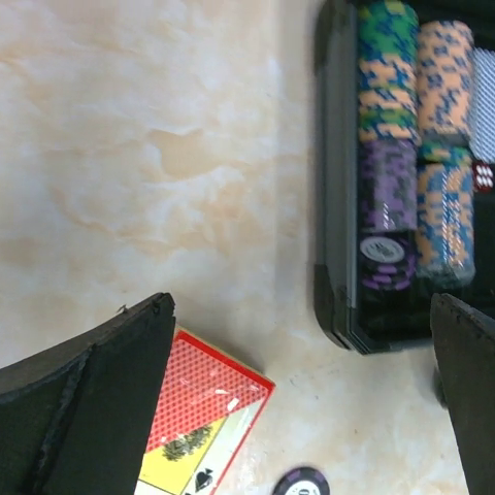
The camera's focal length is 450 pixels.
1. Moving forward 78 millimeters along where it's aimed, does the hand stay short of the red die located at (484, 175)? Return a boolean.
true
2. How far must the arm move sideways so the gripper is aligned with the red die located at (484, 175) (mm)?
127 millimeters right
